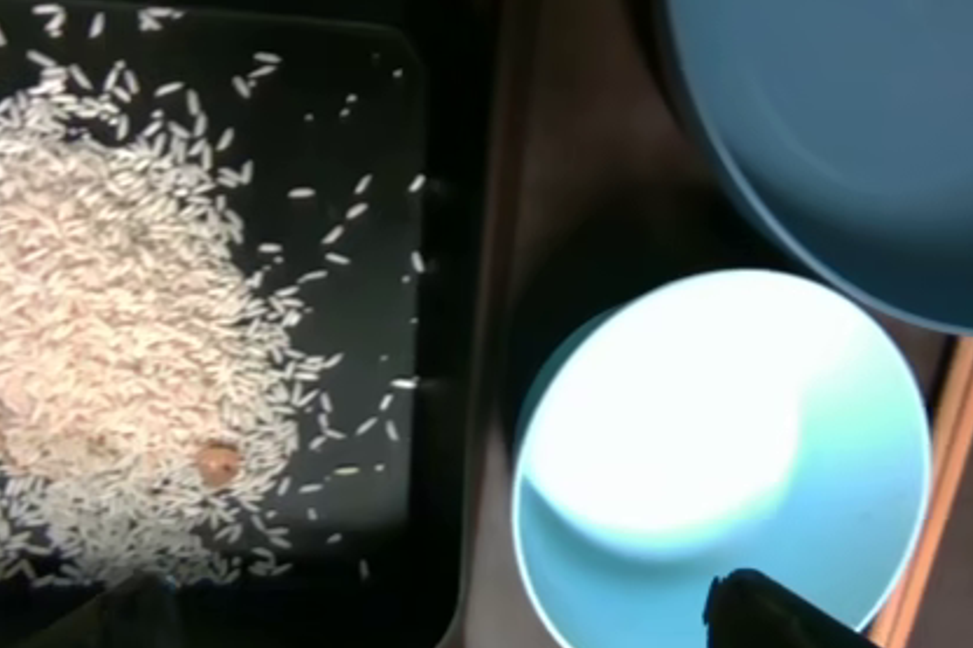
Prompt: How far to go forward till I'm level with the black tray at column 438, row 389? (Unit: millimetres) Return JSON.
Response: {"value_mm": 125}

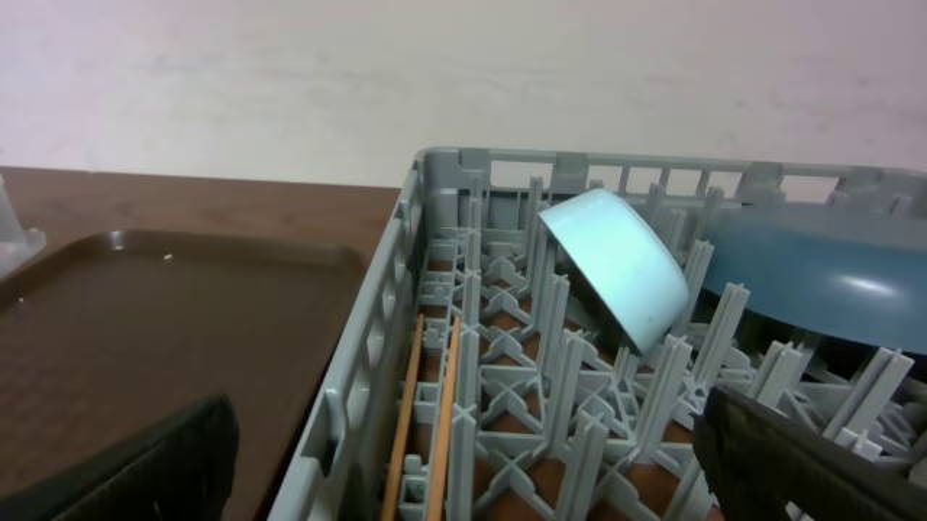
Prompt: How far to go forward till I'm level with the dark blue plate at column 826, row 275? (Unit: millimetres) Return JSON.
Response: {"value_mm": 170}

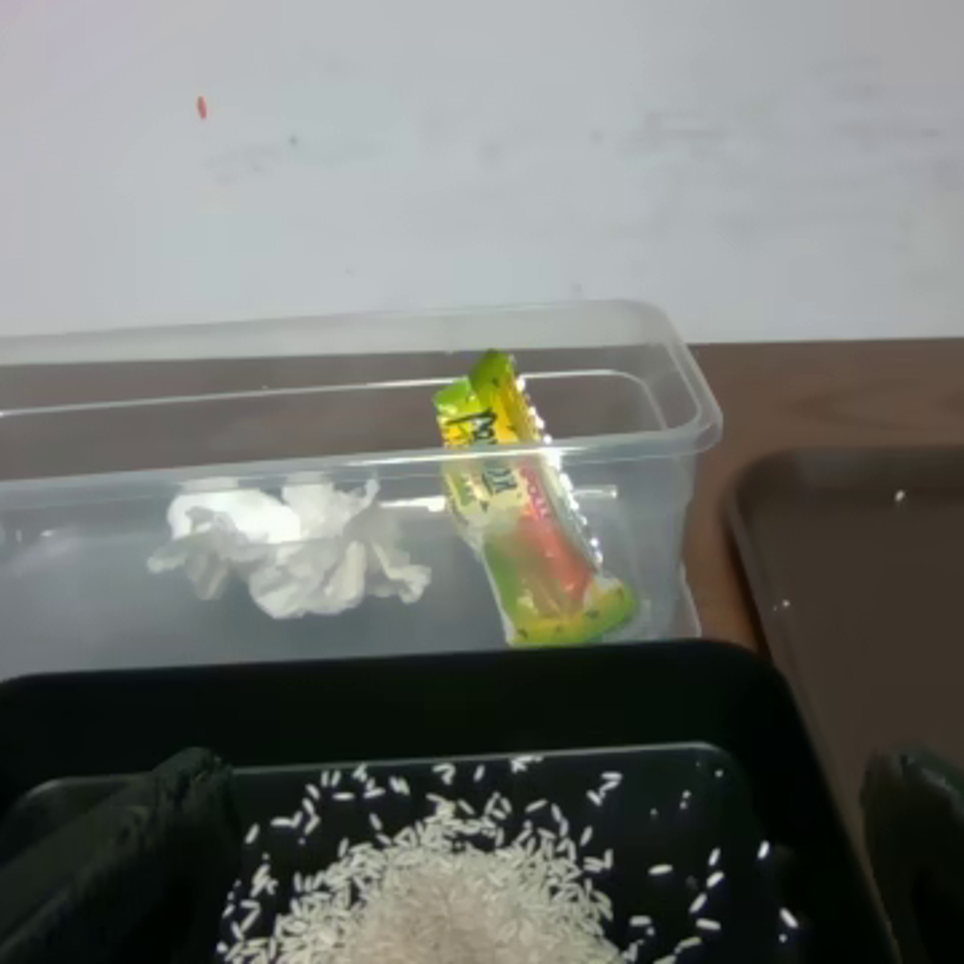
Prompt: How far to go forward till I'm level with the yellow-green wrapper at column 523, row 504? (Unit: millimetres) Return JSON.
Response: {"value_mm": 203}

